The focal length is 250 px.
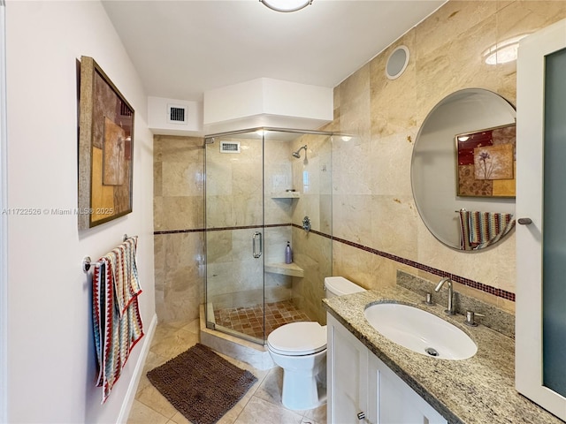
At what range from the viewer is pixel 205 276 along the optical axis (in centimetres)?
290

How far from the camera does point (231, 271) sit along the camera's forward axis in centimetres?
292

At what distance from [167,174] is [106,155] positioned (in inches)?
67.0

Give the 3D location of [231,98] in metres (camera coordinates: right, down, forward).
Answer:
(-0.46, -1.00, 2.17)

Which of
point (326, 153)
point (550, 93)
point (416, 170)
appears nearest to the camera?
point (550, 93)

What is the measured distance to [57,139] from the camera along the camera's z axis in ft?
2.81

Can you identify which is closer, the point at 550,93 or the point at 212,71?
the point at 550,93

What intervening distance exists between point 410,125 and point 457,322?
1.11 meters

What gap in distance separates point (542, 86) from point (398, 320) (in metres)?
1.19

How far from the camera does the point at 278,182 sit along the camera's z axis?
9.38 feet

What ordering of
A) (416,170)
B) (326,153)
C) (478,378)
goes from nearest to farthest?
(478,378) < (416,170) < (326,153)

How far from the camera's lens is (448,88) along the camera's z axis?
129 centimetres

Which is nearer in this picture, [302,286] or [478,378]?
[478,378]

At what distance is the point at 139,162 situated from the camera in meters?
2.14

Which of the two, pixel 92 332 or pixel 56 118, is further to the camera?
pixel 92 332

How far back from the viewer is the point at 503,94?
1.07m

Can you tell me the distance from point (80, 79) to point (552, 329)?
1.84 m

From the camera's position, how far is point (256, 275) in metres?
2.85

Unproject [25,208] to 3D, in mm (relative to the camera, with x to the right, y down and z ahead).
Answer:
(-718, -9, 684)

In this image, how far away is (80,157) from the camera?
38.9 inches

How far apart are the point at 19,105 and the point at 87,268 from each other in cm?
69

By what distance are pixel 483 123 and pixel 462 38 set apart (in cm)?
46

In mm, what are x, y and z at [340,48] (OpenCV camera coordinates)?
(389, -1118, 1674)
